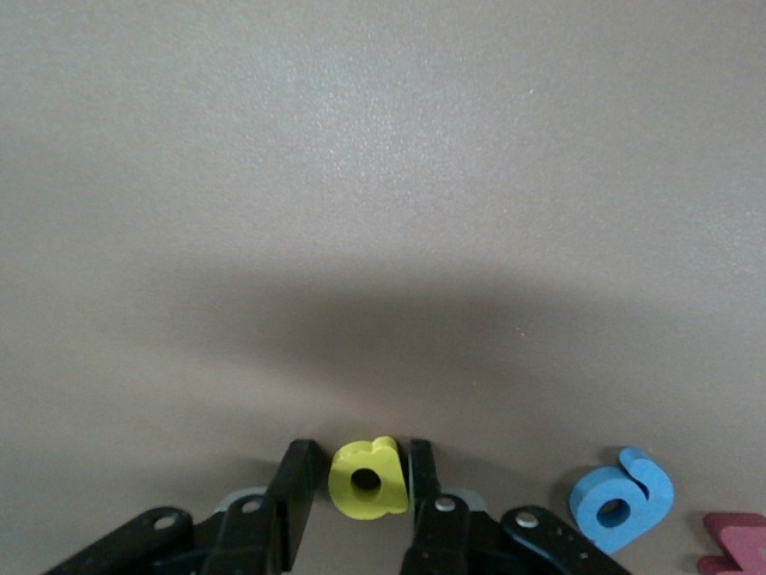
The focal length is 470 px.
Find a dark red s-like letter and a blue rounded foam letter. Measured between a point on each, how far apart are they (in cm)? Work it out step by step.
Dark red s-like letter: at (739, 542), depth: about 15.3 cm
Blue rounded foam letter: at (621, 500), depth: about 15.5 cm
Difference in the image plane: about 3.9 cm
Depth difference = 15.5 - 15.3 = 0.2 cm
Total distance = sqrt(difference in the image plane^2 + depth difference^2) = sqrt(3.9^2 + 0.2^2) = 3.9 cm
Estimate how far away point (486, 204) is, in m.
0.143
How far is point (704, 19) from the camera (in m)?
0.134
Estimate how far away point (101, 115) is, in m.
0.140
